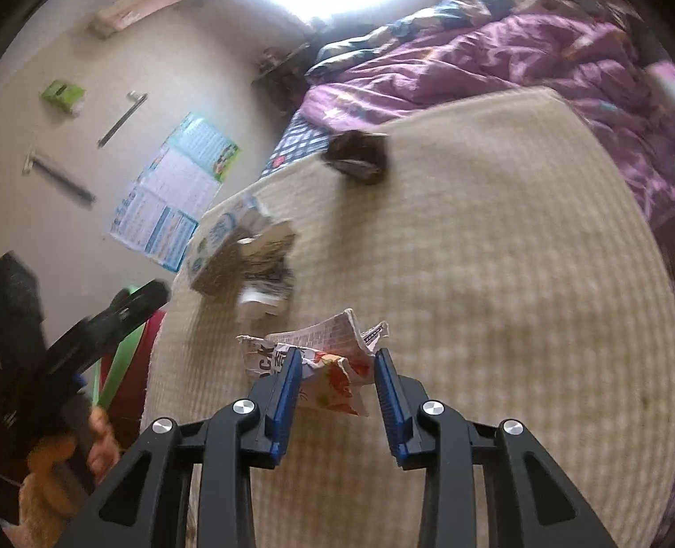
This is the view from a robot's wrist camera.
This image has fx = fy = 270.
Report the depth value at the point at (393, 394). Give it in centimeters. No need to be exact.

Roughly 8 cm from the viewpoint.

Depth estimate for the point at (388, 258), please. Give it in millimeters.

Approximately 188 mm.

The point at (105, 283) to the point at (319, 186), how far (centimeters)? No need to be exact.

I get 158 cm.

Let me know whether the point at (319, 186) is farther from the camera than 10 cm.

Yes

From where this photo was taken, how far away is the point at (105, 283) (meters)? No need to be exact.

About 1.14 m from the camera.

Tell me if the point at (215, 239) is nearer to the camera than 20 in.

Yes

